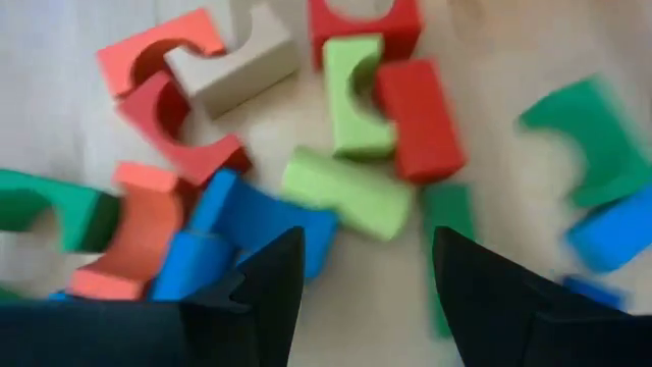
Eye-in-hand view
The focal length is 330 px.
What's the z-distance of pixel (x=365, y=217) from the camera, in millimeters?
154
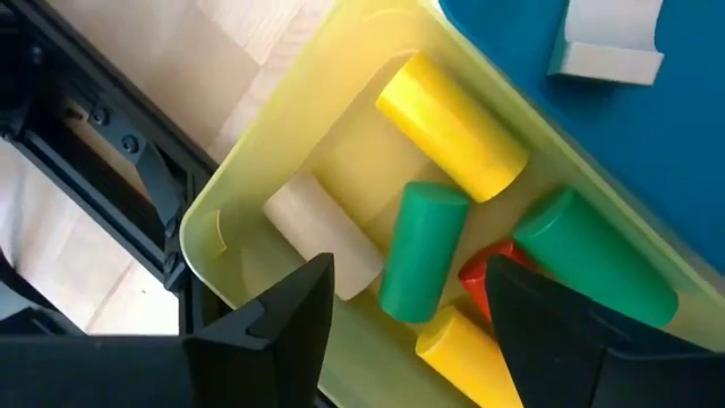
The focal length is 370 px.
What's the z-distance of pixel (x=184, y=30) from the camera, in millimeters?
190
